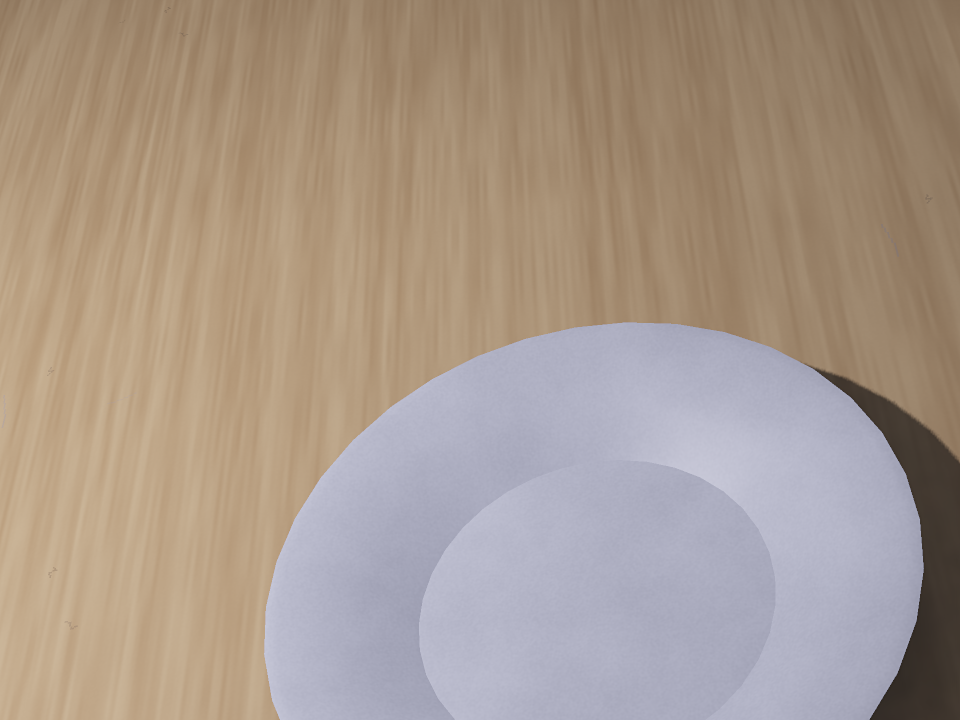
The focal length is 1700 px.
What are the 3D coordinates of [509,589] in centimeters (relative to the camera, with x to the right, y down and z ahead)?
(0.7, 5.3, 39.1)

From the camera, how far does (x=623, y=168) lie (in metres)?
0.488

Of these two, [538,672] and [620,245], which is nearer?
[538,672]

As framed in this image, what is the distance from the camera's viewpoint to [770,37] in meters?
0.512

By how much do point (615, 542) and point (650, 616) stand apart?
0.023m

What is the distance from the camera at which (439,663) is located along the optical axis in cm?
38.2

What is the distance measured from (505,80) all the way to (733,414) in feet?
0.569

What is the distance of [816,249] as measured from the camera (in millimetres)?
446

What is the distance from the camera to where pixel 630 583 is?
38.4cm

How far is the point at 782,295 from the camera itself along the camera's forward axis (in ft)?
1.437

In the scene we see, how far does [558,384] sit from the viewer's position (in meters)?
0.418

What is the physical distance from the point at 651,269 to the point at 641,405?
0.059m

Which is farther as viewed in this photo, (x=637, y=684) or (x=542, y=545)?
(x=542, y=545)

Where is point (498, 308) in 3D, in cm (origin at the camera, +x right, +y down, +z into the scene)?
(0.5, -1.4, 46.2)

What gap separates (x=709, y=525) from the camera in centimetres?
38.9

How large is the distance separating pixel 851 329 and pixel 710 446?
0.053 metres

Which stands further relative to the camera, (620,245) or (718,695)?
(620,245)
